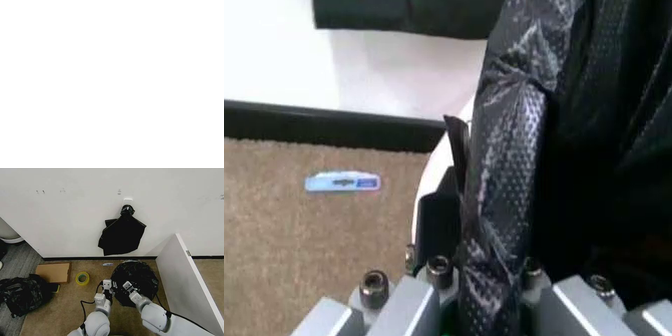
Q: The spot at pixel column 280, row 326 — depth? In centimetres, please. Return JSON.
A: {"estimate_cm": 35.9}
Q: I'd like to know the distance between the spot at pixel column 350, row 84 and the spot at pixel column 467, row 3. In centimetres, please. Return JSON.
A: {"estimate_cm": 20.8}
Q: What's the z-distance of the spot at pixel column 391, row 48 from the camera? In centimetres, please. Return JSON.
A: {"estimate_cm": 42.8}
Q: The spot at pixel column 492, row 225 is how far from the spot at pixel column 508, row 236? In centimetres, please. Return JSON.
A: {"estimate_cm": 0.5}
